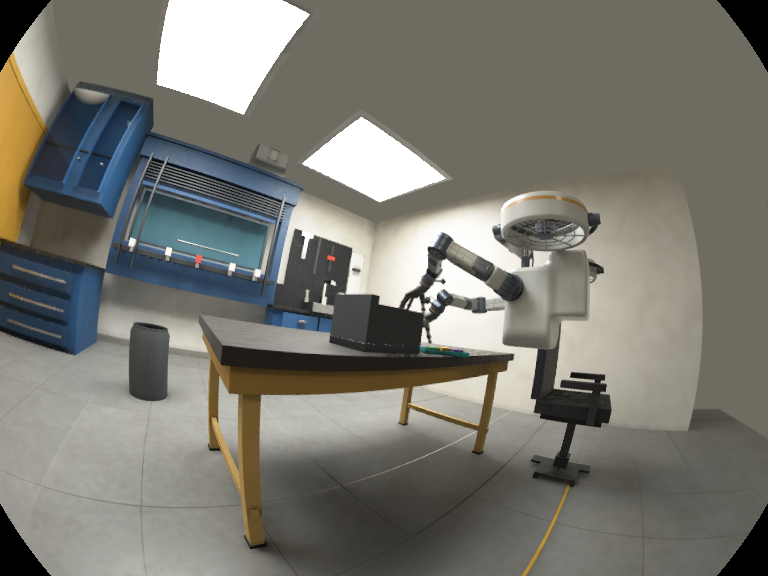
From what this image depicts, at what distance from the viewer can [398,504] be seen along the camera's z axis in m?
0.999

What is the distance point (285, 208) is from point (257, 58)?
91.71 inches

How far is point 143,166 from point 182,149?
59.9 cm

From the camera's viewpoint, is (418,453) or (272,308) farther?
(272,308)

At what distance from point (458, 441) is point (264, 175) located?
4.031 meters

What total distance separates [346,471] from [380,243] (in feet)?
14.577

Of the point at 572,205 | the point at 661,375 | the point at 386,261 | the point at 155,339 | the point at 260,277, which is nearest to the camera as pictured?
the point at 572,205

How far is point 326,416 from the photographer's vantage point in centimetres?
215.5

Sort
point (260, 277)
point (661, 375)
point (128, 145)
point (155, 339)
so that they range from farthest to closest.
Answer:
point (260, 277), point (128, 145), point (661, 375), point (155, 339)

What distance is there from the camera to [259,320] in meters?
3.827

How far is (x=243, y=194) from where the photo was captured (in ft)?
10.594

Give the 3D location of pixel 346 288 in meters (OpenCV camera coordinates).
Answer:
(-0.708, 0.009, 4.979)

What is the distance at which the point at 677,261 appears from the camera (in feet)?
5.176

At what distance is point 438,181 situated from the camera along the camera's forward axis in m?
3.526

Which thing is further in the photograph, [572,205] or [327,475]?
[327,475]

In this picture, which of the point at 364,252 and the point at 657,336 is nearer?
the point at 657,336

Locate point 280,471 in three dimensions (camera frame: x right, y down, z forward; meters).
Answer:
(-0.563, 0.998, 1.127)

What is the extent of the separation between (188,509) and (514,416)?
10.059 ft

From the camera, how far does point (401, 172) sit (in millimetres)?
3408

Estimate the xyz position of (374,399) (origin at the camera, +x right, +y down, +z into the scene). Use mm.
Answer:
(-113, 1324, 2962)

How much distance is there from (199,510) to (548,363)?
1.987 meters

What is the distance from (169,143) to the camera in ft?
7.685

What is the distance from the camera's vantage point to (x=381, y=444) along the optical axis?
1730mm
